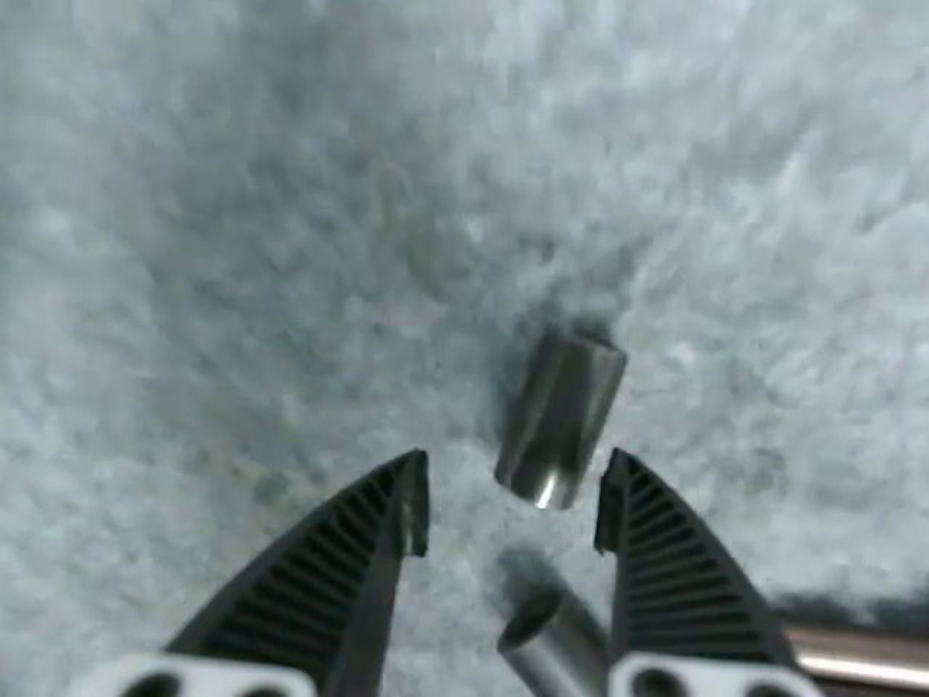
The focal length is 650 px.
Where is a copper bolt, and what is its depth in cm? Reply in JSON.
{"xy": [860, 654], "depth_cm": 13.0}
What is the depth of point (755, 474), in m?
0.14
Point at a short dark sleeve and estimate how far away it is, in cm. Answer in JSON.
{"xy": [561, 417], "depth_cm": 13.6}
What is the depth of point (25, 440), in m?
0.17
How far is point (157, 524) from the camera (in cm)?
16.3
